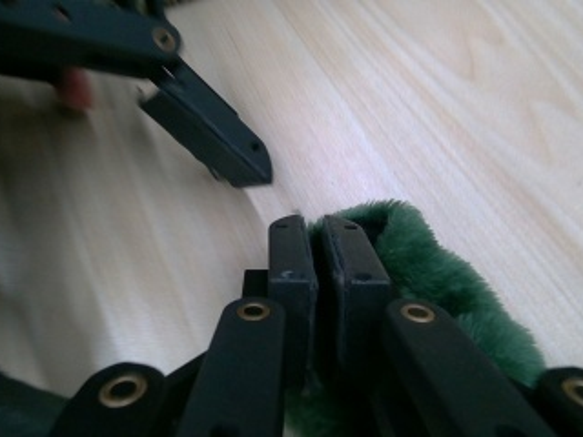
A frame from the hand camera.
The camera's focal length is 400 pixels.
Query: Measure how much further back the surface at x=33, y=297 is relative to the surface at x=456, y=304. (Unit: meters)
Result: 0.036 m
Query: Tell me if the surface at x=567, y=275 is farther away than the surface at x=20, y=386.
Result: Yep
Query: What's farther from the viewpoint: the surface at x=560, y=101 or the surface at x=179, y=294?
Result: The surface at x=560, y=101
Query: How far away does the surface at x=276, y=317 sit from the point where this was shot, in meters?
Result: 0.066 m
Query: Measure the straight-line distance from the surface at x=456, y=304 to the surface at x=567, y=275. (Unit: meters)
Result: 0.062 m
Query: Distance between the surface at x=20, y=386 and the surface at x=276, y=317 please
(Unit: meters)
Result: 0.072 m
